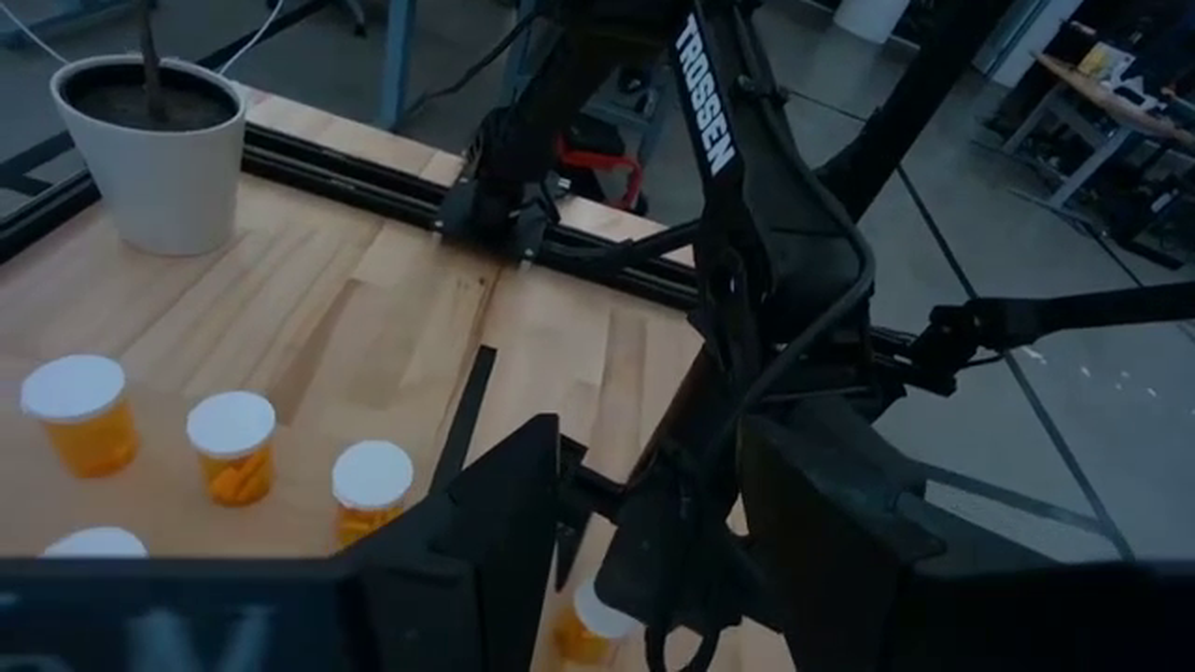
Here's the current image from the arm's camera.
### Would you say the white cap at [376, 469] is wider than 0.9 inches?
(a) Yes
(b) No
a

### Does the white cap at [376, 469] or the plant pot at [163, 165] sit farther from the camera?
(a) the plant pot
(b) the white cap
a

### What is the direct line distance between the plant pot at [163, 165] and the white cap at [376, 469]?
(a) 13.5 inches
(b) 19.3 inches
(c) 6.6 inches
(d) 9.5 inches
a

